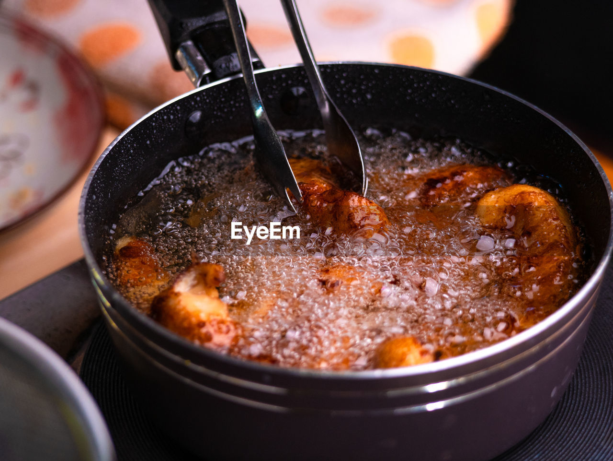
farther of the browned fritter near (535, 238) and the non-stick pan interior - the non-stick pan interior
